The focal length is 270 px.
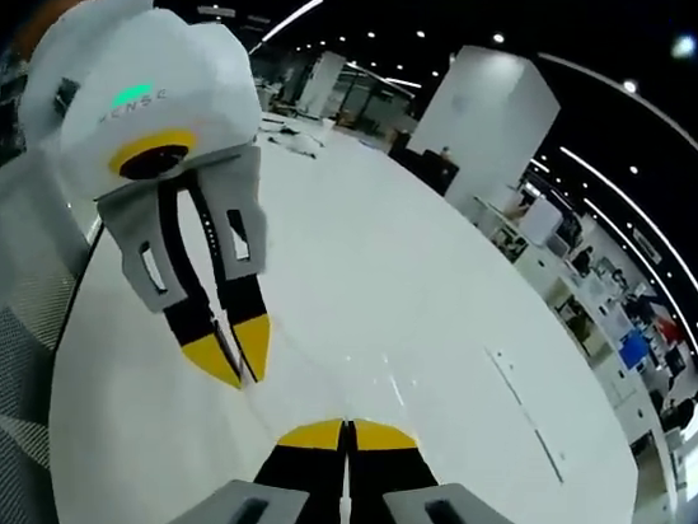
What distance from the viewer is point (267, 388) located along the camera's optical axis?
207mm

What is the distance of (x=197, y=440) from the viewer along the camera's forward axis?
5.62 inches

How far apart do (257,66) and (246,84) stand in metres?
5.759

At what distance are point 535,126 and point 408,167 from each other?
4.925 feet

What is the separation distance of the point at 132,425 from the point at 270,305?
0.192 metres

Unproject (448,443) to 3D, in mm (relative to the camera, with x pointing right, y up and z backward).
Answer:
(109, -193, -227)

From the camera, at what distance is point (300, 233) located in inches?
16.88

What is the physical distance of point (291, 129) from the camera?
111.3 centimetres

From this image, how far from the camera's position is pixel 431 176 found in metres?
2.259

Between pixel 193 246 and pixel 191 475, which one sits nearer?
pixel 191 475

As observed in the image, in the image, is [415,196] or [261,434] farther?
[415,196]

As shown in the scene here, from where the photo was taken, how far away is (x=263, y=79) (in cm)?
416.7

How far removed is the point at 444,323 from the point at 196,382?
0.357 m

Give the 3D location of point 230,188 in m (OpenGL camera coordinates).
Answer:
(-0.053, 0.034, -0.111)

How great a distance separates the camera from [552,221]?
5.521ft

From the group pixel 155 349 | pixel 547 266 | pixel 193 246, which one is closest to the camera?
pixel 155 349

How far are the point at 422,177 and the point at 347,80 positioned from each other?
12.479ft

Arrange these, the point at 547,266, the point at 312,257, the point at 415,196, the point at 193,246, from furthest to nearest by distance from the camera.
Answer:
1. the point at 547,266
2. the point at 415,196
3. the point at 312,257
4. the point at 193,246

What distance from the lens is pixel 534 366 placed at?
0.424 meters

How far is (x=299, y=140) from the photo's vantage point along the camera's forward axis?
83.4cm

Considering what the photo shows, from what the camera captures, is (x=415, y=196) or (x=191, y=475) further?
(x=415, y=196)

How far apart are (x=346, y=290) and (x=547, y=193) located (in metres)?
4.533

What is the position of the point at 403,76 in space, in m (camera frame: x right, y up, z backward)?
(1.162, 3.981, -4.653)
